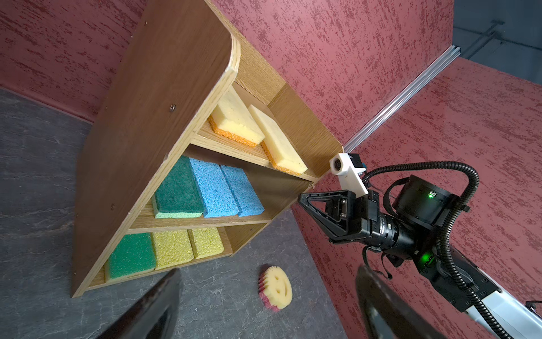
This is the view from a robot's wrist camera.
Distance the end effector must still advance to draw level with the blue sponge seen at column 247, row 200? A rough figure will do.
28 cm

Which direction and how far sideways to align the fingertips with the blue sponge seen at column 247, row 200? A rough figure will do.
left 4 cm

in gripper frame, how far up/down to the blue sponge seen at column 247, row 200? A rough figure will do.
down 16 cm

